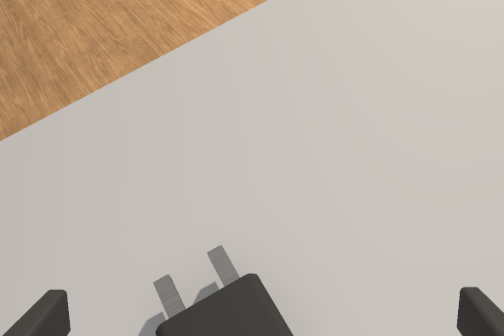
**The surface at (x=277, y=88): still ahead of the fingertips after they advance 6 cm in the direction they face?**
Yes

**Across and up/down, how far is the plug at pixel (x=225, y=319) from where the TCP is pointing?**
Left: 1.3 cm, down: 1.8 cm

**How do I get my jaws over to the surface at (x=300, y=26)? Need all three directions.**
Right: 2.1 cm, up: 7.8 cm, forward: 16.6 cm

**gripper to the surface at (x=378, y=274): go left or go right?**
Right

**What distance is the plug at pixel (x=225, y=319) from the camera at?**
16.5 cm

**tcp to the surface at (x=378, y=274) along the approach axis, how far**
4.9 cm

